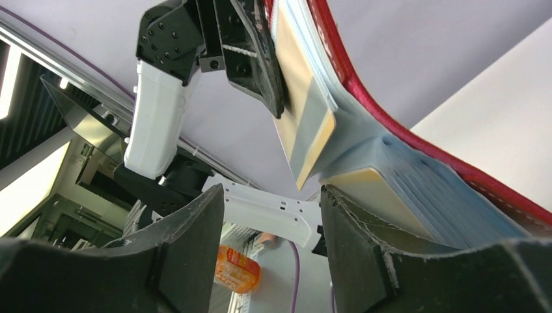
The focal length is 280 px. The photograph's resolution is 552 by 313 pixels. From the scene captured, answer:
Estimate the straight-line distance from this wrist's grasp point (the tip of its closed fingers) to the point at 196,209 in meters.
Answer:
0.053

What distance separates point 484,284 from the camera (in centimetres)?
3.8

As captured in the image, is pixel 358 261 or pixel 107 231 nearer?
pixel 358 261

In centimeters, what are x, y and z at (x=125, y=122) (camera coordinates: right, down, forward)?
(-37.7, -8.9, 70.7)

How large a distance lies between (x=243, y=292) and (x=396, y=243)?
82.5cm

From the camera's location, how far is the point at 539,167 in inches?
14.71

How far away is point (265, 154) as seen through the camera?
769mm

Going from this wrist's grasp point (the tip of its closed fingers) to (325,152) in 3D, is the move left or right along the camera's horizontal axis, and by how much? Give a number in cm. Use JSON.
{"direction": "right", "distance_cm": 2.1}

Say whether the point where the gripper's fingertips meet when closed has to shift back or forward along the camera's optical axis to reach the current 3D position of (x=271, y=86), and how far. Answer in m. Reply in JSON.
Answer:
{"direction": "back", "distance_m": 0.024}

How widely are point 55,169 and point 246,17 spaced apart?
17.513 feet

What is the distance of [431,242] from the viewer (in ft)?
0.240

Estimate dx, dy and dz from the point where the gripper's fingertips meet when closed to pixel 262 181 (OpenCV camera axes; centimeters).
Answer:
(-3.5, 5.4, 68.2)

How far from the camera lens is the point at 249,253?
96.6 cm

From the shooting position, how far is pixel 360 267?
0.259ft

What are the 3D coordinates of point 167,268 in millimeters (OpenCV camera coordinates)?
(-27, 28, 70)

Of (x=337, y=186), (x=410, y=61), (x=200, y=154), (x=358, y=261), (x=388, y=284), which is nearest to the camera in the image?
(x=388, y=284)

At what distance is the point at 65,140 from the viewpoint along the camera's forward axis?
156.84 inches

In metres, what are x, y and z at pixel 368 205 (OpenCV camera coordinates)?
(0.036, 0.018, 0.106)

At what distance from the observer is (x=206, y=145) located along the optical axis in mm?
774

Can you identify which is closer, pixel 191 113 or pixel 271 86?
pixel 271 86

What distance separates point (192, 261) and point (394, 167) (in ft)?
0.229

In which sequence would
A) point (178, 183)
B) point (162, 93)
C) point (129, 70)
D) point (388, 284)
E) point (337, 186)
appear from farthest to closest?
point (129, 70) → point (178, 183) → point (162, 93) → point (337, 186) → point (388, 284)

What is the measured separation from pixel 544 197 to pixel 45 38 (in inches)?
37.77

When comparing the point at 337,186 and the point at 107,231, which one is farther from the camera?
the point at 107,231

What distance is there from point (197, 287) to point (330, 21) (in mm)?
95

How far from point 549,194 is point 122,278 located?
1.551 ft

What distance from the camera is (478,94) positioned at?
0.531m
